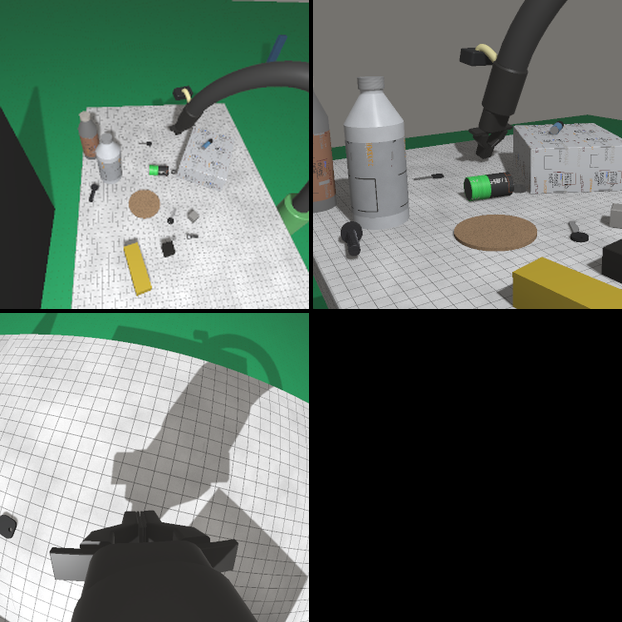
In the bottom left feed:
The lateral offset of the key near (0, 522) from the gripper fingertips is 4.8 in to the left.
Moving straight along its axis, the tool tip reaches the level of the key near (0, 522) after 0.4 in.
